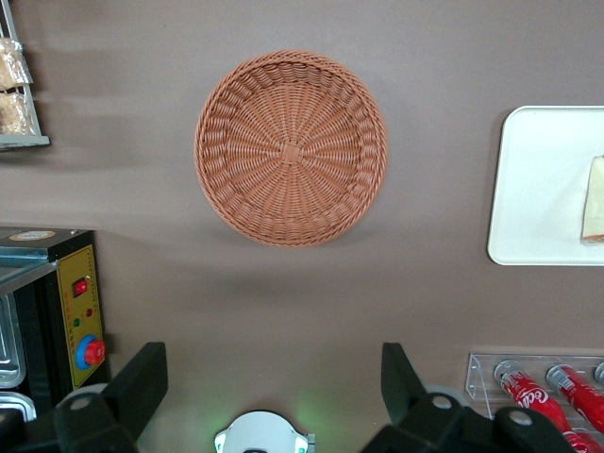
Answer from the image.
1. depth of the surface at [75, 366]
about 59.0 cm
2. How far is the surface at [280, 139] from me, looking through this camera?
about 58.9 cm
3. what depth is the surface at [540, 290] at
about 65.5 cm
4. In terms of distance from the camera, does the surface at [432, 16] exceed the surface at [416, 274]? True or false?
false
